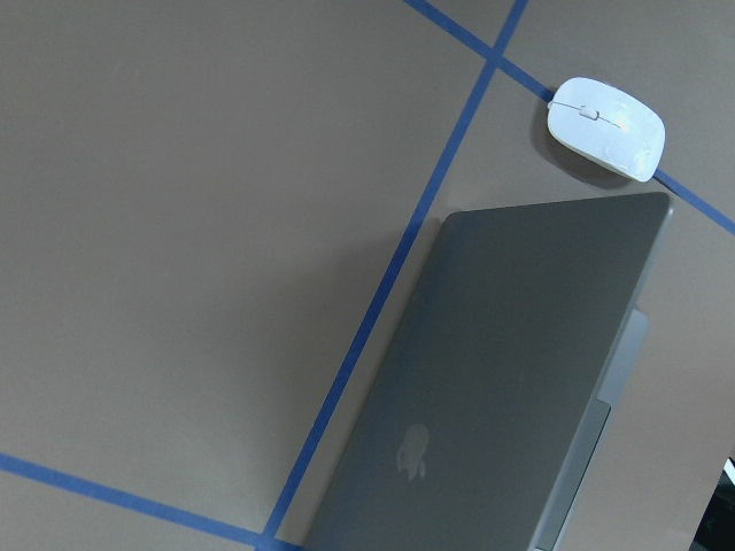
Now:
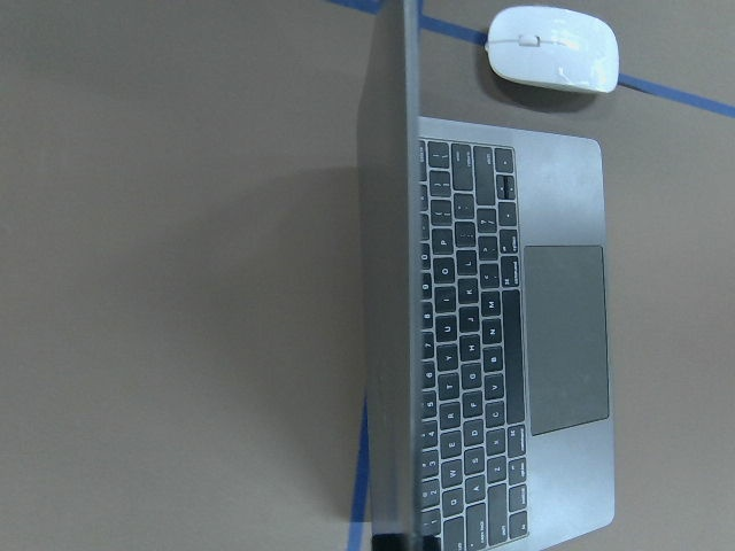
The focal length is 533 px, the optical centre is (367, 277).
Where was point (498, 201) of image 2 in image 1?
moved
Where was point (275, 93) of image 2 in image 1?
[347, 82]
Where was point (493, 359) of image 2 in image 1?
moved
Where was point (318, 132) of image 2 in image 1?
[374, 130]
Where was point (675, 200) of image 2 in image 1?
[667, 297]
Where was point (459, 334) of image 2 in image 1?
moved
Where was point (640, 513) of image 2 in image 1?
out of view
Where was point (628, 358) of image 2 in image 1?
hidden
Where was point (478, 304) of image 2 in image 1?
moved
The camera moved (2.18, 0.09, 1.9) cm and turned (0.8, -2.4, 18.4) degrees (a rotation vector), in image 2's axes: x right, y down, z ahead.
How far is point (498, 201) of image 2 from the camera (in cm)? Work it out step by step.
Same point in image 1: it moved, so can't triangulate
Depth ≈ 35.4 cm
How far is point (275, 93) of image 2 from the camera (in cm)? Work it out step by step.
Same point in image 1: (347, 82)
Lens distortion: small
Without the rotation = (347, 82) rotated by (-0.8, 2.4, -18.4) degrees = (310, 103)
Parallax in x = 310 − 275 = 35 px
Pixels from centre = 310 − 367 = -57 px
Depth = (focal length × move right − pixels from centre × move ahead) / parallax = (533 × 2.18 − (-57) × 1.9) / 35 = (1161.94 − (-108.3)) / 35 = 1270.24 / 35 = 36.3 cm
